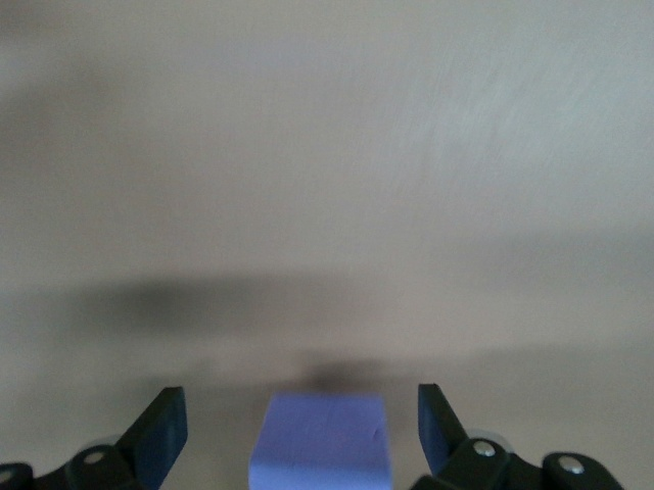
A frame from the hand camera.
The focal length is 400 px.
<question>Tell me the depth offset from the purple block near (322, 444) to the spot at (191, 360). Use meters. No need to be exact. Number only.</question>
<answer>0.06</answer>
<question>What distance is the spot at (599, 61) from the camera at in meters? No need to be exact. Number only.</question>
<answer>0.19</answer>
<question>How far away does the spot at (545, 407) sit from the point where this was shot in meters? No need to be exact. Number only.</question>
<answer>0.21</answer>
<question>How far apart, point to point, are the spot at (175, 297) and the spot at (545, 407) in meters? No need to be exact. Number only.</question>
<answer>0.21</answer>
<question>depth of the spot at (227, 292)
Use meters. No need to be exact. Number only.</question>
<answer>0.21</answer>
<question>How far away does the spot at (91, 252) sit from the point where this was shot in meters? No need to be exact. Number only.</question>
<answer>0.21</answer>
